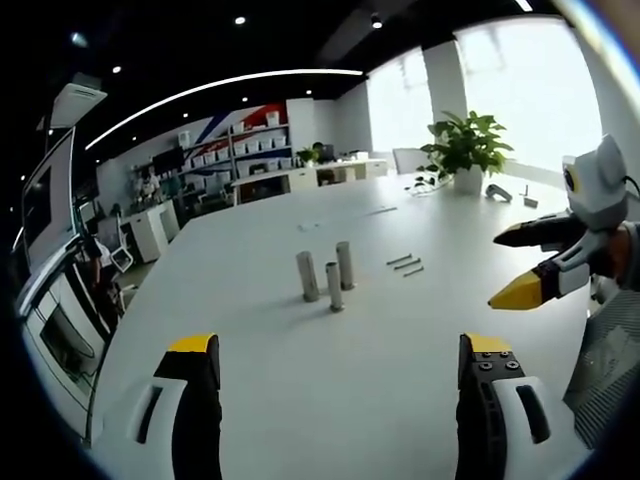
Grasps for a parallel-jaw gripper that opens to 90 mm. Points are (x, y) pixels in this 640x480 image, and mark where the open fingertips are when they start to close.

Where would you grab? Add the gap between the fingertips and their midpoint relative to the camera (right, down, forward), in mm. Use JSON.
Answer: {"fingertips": [[320, 286], [348, 287]], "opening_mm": 32, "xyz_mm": [1, 49, 244]}

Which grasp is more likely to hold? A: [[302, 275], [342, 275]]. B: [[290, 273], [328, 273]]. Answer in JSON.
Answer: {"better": "B", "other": "blocked"}

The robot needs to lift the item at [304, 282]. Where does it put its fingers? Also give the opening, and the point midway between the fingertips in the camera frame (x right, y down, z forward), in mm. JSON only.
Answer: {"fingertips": [[291, 279], [323, 272]], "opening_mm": 41, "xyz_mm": [-33, 40, 268]}

